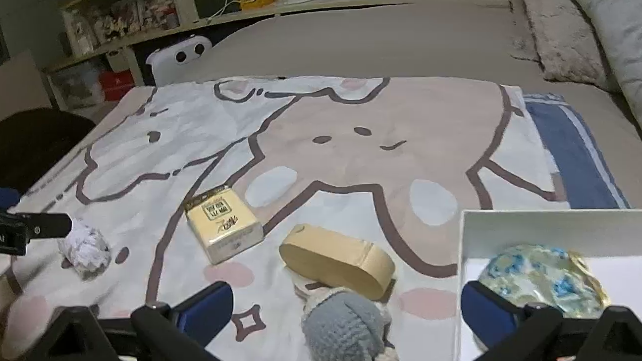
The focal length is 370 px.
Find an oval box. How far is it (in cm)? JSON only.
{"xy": [338, 259], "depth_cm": 25.5}
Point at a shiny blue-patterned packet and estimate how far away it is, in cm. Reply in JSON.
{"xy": [536, 281], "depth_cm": 21.2}
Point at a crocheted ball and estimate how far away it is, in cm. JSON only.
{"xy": [343, 335], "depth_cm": 20.4}
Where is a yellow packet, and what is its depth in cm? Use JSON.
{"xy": [224, 224], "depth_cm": 30.5}
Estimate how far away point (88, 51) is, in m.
1.26
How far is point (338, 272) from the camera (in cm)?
26.3
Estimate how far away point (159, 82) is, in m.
0.99
